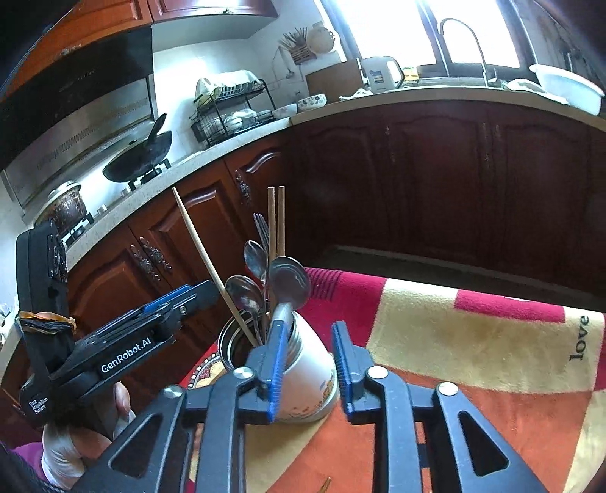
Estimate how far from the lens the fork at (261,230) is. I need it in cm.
21.5cm
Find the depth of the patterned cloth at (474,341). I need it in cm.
20.4cm
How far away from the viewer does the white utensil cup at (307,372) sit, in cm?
19.3cm
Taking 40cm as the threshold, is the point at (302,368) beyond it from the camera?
no
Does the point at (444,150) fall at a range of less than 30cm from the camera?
no
